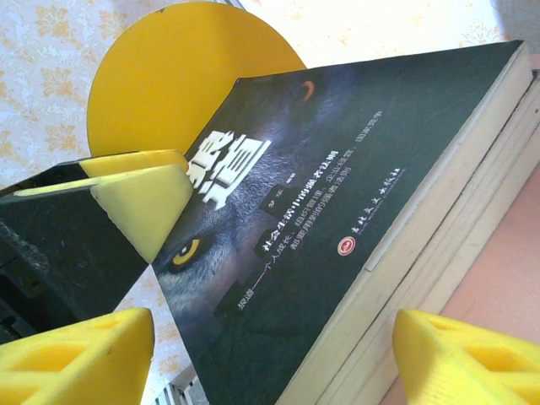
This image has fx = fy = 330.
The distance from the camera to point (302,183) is 13 cm.
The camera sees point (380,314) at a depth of 10 cm.
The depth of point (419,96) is 12 cm.
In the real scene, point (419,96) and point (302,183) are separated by 5 cm, point to point.
